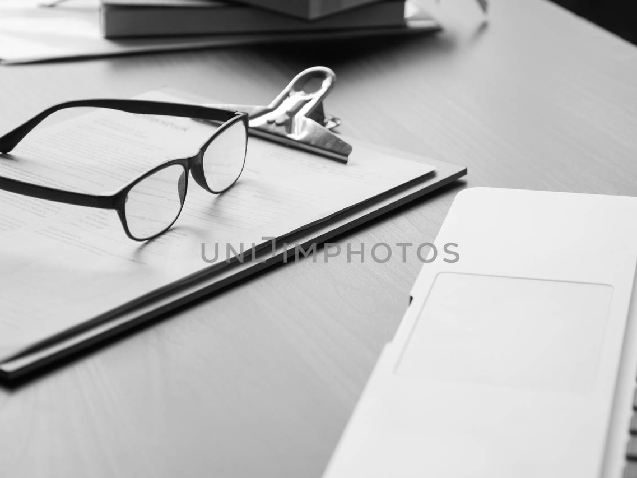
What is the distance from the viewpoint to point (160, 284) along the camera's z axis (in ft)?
1.72

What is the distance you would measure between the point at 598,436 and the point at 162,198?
1.11ft

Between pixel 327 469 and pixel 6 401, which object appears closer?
pixel 327 469

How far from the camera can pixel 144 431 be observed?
436 mm

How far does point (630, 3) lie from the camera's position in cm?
273

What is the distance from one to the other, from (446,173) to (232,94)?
0.88ft

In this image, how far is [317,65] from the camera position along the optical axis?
971 millimetres

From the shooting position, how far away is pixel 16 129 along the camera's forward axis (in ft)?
2.29

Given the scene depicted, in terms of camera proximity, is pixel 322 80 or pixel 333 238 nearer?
pixel 333 238

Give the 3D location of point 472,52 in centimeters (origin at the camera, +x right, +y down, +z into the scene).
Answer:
(16, -20, 101)

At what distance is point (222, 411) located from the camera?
45cm

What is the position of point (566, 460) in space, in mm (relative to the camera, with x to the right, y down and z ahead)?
(96, 86, 370)

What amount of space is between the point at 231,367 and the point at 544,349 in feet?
0.51

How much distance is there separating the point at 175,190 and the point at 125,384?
0.20 meters

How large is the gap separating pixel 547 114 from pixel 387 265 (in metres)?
0.33

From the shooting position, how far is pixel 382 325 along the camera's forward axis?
20.5 inches

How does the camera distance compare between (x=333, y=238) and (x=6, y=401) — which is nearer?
(x=6, y=401)

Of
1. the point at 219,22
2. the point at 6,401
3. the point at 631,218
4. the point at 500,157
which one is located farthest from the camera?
the point at 219,22

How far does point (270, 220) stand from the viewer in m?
0.61

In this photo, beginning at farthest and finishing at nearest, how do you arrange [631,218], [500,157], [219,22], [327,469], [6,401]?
[219,22] > [500,157] > [631,218] > [6,401] > [327,469]

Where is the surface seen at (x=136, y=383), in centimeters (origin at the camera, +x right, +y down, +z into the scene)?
(-9, 7, 47)

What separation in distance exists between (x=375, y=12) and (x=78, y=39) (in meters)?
0.32

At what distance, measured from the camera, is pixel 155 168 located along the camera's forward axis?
23.0 inches
